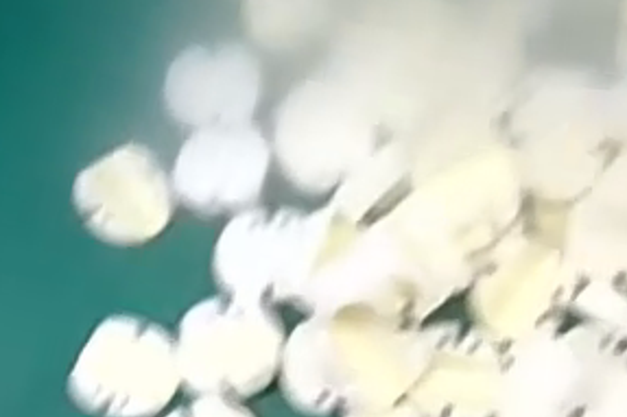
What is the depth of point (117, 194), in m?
0.35
